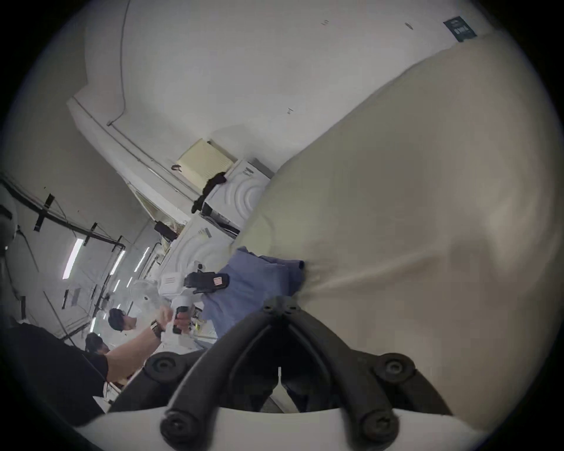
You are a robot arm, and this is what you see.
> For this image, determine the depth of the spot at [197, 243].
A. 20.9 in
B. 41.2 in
B
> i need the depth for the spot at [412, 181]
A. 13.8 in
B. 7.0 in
B
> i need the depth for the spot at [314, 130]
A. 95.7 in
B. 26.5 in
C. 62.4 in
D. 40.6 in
D
